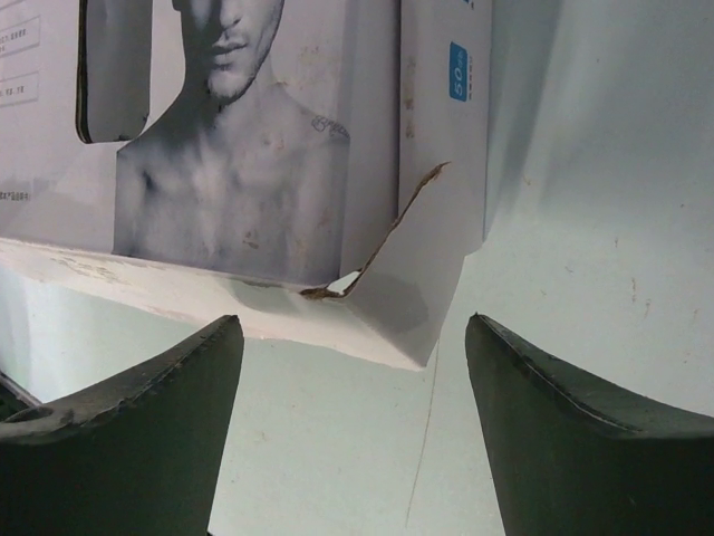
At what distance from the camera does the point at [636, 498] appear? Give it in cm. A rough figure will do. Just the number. 6
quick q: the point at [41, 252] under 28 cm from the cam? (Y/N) Y
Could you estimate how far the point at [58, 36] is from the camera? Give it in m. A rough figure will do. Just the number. 0.18
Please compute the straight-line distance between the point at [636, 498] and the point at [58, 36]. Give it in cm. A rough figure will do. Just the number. 22
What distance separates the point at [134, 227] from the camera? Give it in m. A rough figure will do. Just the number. 0.15
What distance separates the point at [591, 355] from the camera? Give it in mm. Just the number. 172
